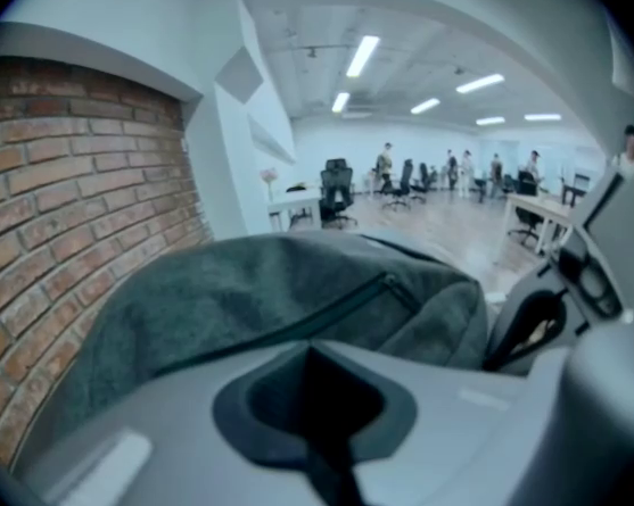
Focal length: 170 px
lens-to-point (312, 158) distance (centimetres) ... 439.3
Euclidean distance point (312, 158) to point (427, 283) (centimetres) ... 501.2
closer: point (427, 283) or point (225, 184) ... point (427, 283)
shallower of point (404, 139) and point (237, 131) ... point (237, 131)
